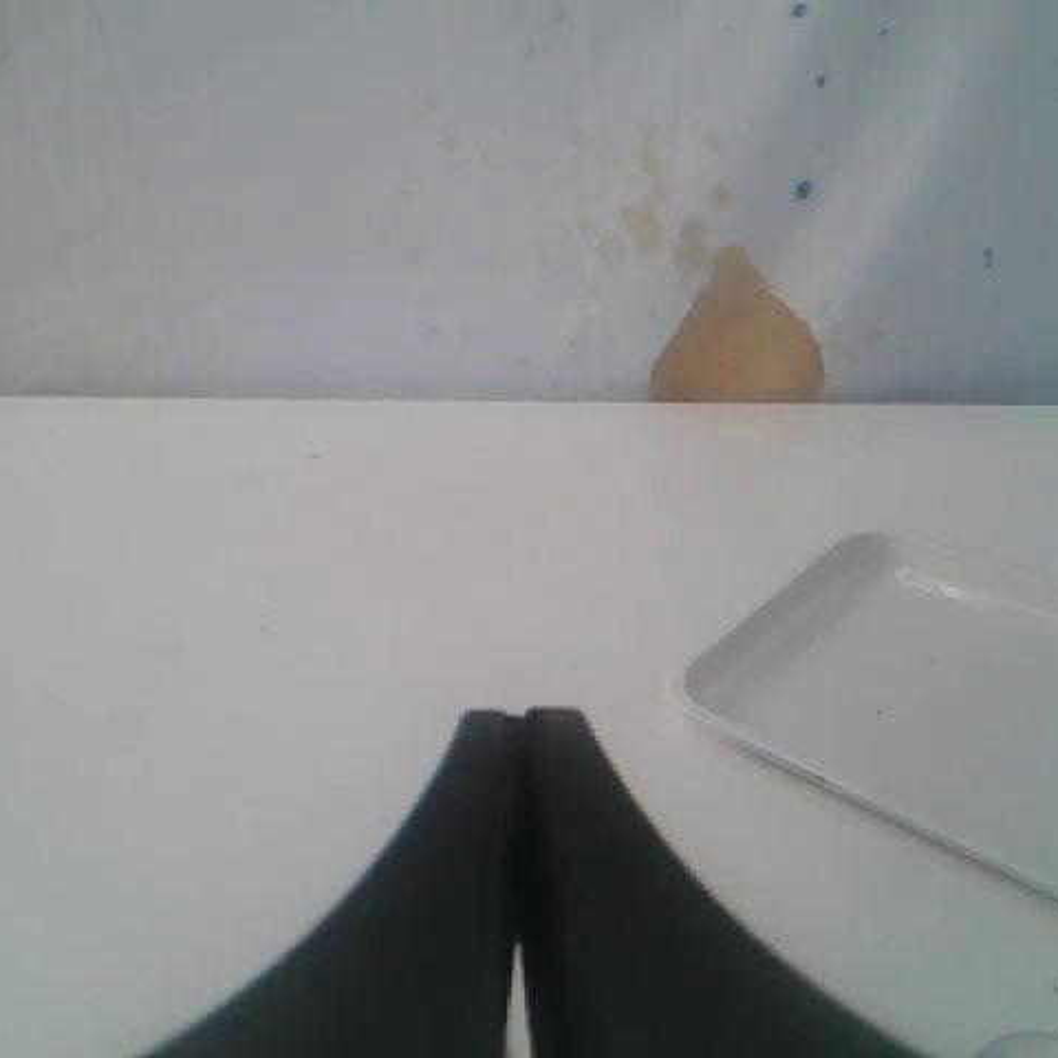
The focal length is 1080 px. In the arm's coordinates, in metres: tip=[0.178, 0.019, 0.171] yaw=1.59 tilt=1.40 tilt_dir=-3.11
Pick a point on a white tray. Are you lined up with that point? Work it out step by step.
White tray: pixel (973, 728)
Spot straight below the gripper: below the picture
Error right in the picture ~ 0.168 m
Error up in the picture ~ 0.225 m
Picture right, in the arm's axes = (cos(yaw), sin(yaw)) = (cos(1.59), sin(1.59)) = (-0.019, 1.000)
Picture up, in the arm's axes = (-sin(yaw), cos(yaw)) = (-1.000, -0.019)
Move = error right * picture right + error up * picture up = 0.168 * (-0.019, 1.000) + 0.225 * (-1.000, -0.019) = (-0.228, 0.164) m
Goal = tip + move = (0.178, 0.019) + (-0.228, 0.164) = (-0.050, 0.183) m
Distance to move = sqrt((-0.228)**2 + 0.164**2) = 0.281 m
Lined up (within 0.02 m)? 0.281 >= 0.02, so no
